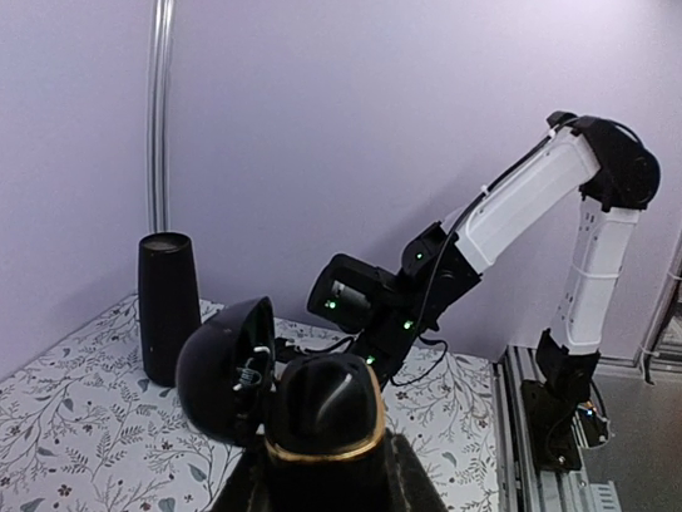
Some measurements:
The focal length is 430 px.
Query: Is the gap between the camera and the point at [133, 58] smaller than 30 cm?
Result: No.
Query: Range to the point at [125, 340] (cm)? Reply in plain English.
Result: From the lens, the point at [125, 340] is about 65.7 cm away.
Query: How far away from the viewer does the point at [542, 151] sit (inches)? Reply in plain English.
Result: The range from the camera to the point at [542, 151] is 15.6 in.
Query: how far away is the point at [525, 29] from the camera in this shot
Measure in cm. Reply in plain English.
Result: The distance between the lens and the point at [525, 29] is 57.0 cm.
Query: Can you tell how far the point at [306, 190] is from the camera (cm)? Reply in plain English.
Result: The camera sees the point at [306, 190] at a depth of 75.3 cm.
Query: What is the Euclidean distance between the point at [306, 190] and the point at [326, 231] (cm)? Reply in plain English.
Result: In the real scene, the point at [306, 190] and the point at [326, 231] are separated by 8.3 cm, point to point.
